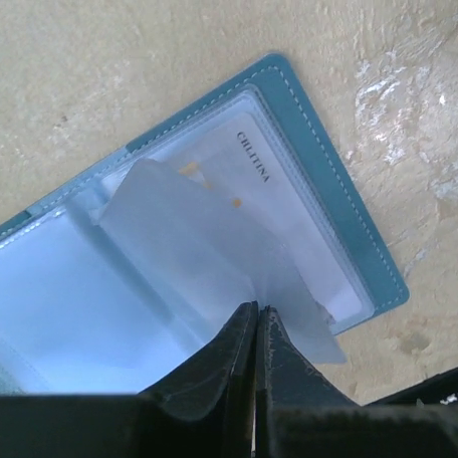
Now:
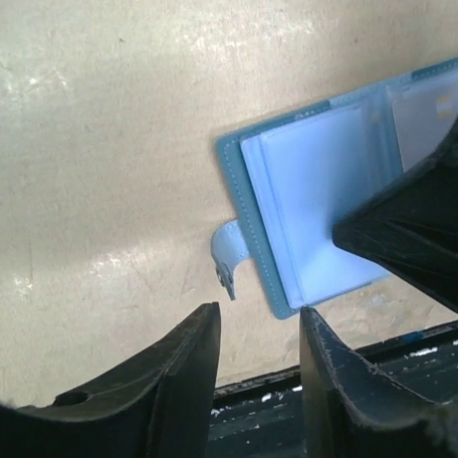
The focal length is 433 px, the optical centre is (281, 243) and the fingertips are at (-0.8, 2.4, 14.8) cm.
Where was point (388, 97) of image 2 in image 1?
[106, 187]
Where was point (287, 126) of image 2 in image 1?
out of view
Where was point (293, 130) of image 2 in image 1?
out of view
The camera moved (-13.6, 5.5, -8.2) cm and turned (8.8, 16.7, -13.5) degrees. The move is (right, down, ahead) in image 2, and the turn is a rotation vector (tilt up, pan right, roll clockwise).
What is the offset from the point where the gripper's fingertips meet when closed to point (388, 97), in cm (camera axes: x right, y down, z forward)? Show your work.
Same point in image 1: (106, 187)
Lens distortion: small
With the camera's turn undone = (106, 187) rotated by (-8.8, -16.7, 13.5) degrees = (-46, 188)
Parallax in x = -46 − 388 = -434 px
Pixels from centre = -46 − 281 = -327 px
Depth = (focal length × move right − pixels from centre × move ahead) / parallax = (433 × (-13.6) − (-327) × (-8.2)) / (-434) = (-5888.8 − 2681.4) / (-434) = -8570.2 / (-434) = 19.7 cm
Right of the camera = (x − centre x) × depth / focal length = (388 − 281) × 19.7 / 433 = 4.9 cm
Down from the camera = (y − centre y) × depth / focal length = (97 − 243) × 19.7 / 433 = -6.6 cm
From the fingertips = (right, down, depth) − fingertips = (4.9, -6.6, 19.7) − (-0.8, 2.4, 14.8) = (5.7, -9.0, 4.9) cm
Would closing now pinch that exact spot? no
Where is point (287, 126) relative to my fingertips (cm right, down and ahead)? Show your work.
Same point in image 1: out of view, so can't triangulate
Depth by eye ≈ 19.7 cm
Right of the camera = (x − centre x) × depth / focal length = (287 − 281) × 19.7 / 433 = 0.3 cm
Down from the camera = (y − centre y) × depth / focal length = (126 − 243) × 19.7 / 433 = -5.3 cm
From the fingertips = (right, down, depth) − fingertips = (0.3, -5.3, 19.7) − (-0.8, 2.4, 14.8) = (1.1, -7.7, 4.9) cm
Would closing now pinch that exact spot? no
